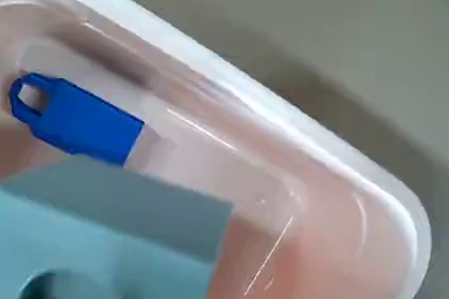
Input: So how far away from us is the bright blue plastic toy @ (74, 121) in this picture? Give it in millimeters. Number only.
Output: 314
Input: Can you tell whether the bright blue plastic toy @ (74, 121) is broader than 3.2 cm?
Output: Yes
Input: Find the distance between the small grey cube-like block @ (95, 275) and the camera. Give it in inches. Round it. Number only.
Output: 6
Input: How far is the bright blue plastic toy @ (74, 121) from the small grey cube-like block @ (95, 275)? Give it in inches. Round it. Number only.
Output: 8
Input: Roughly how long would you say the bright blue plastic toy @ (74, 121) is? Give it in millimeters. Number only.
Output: 102
